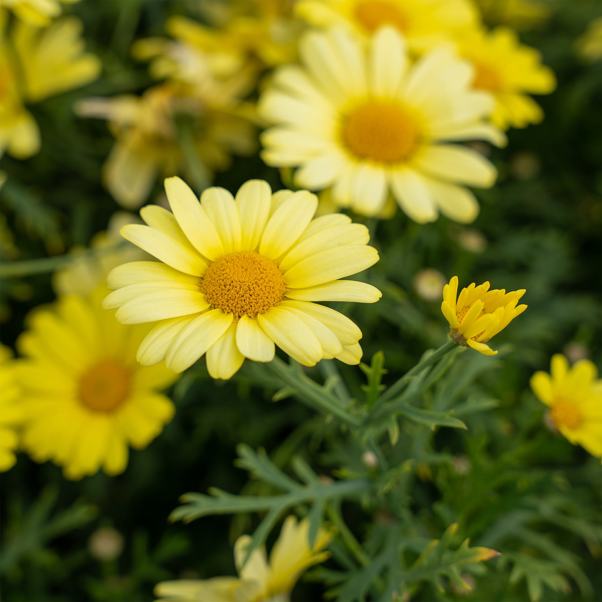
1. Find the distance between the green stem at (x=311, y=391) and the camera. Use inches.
7.3
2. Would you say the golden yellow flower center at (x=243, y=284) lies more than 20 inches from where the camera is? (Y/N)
N
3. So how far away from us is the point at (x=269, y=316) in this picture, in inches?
6.8
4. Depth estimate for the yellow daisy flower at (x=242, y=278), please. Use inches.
7.0
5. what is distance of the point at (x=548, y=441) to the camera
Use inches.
9.4
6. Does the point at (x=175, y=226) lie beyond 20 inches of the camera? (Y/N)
N
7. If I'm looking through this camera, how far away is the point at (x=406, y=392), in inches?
7.2
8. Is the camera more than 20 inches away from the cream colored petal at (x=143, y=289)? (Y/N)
N
